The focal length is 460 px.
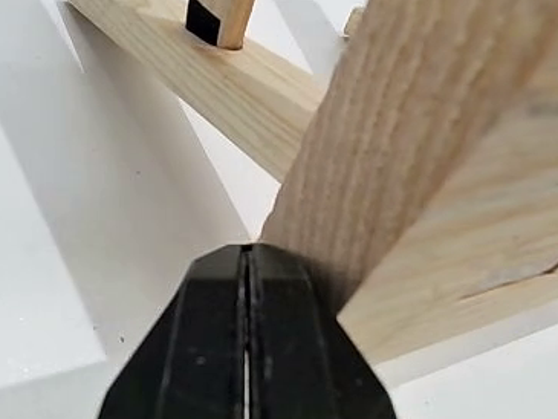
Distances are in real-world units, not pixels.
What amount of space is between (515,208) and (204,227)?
0.128 metres

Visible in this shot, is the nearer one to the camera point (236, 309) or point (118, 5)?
point (236, 309)

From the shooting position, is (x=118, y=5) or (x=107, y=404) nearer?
(x=107, y=404)

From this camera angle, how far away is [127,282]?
0.520 feet

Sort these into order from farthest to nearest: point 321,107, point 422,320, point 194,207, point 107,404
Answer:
point 194,207 → point 422,320 → point 321,107 → point 107,404

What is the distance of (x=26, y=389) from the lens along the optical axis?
12.5 cm

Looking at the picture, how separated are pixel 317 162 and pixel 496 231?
35mm

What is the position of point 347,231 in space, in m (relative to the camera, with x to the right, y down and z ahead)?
(0.012, 0.004, 0.081)

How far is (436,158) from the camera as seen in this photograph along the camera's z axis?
0.220ft

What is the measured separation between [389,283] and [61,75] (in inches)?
7.40

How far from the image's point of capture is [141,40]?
0.187 meters

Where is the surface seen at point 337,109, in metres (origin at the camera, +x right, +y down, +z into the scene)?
(0.010, -0.017, 0.080)

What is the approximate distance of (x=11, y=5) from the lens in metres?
0.226

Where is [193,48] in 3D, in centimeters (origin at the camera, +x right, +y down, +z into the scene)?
(-3.1, -5.9, 17.3)

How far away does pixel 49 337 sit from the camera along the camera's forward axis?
136 mm

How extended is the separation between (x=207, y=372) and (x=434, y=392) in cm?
15.2

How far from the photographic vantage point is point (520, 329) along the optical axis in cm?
23.1

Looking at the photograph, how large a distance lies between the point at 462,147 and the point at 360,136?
17 mm

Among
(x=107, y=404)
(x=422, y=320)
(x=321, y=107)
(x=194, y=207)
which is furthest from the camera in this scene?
(x=194, y=207)

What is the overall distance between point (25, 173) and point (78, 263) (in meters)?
0.043

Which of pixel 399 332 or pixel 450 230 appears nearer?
pixel 450 230

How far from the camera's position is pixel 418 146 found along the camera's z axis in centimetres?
6.9

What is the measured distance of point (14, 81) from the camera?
19.6cm
